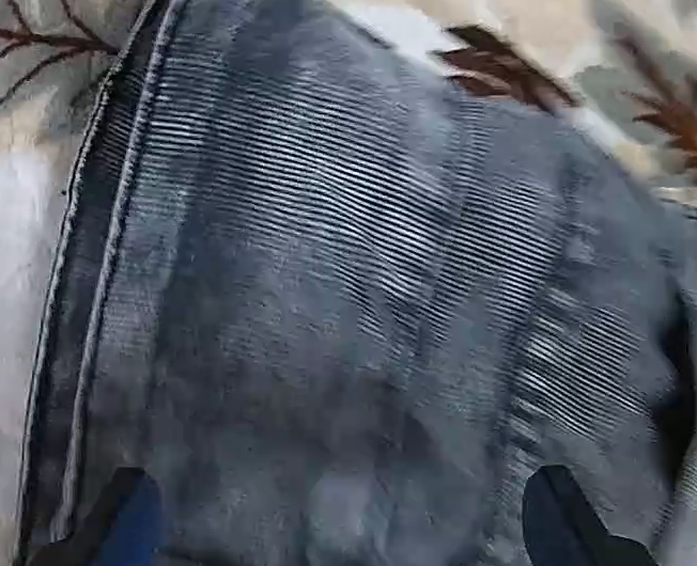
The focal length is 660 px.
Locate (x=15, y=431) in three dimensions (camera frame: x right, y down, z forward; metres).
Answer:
(-0.079, 0.035, 0.139)

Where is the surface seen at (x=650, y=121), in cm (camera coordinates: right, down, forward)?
(14.9, -8.1, 29.4)

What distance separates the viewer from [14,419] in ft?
0.458

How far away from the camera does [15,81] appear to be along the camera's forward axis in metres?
0.154

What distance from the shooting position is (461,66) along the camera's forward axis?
0.757 ft

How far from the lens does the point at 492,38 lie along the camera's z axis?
244mm

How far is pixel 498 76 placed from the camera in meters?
0.240

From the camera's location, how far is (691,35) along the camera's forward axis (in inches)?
13.65

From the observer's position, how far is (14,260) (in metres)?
0.147

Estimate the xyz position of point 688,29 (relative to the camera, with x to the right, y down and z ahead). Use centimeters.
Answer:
(21.1, -15.9, 34.9)

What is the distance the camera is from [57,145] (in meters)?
0.157

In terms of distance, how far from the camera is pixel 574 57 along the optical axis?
0.271 meters
